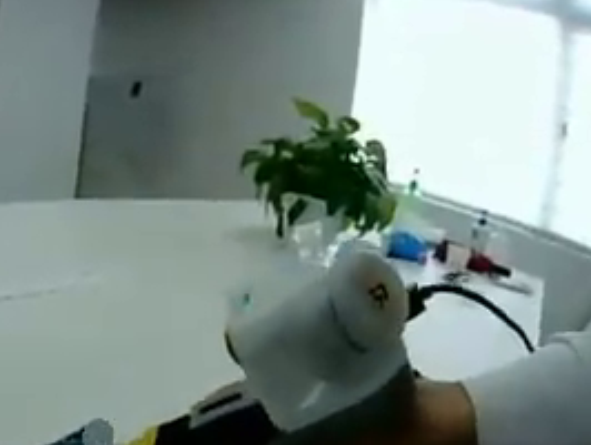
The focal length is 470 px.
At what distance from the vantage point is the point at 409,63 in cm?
256.2

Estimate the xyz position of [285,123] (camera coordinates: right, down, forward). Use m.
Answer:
(-0.042, -0.618, 2.943)

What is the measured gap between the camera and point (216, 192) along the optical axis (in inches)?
126.30

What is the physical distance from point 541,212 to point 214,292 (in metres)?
2.123

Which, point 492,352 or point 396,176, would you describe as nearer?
point 492,352

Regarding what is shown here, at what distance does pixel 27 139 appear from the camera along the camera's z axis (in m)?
2.689

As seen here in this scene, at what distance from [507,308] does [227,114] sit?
7.976ft

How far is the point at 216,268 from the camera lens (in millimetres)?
846

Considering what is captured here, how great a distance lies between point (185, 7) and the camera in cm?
330.0

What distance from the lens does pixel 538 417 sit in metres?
0.221

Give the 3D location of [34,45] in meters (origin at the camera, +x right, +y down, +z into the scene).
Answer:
(-1.581, -1.221, 2.582)

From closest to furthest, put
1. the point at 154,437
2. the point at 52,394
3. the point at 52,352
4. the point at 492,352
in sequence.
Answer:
the point at 154,437
the point at 52,394
the point at 52,352
the point at 492,352

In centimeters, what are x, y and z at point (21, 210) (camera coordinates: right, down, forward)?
(-63.9, -4.4, 98.0)

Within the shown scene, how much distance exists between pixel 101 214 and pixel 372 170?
2.235ft

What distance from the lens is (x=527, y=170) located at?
227.9 centimetres

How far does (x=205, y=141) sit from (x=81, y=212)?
2222 millimetres

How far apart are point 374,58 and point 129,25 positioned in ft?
7.086

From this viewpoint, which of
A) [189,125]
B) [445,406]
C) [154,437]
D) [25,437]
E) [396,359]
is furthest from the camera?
[189,125]

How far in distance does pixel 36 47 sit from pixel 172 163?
1.293 metres

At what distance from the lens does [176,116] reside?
3352 millimetres

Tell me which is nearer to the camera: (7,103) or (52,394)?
(52,394)

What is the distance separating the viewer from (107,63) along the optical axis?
373.0 centimetres
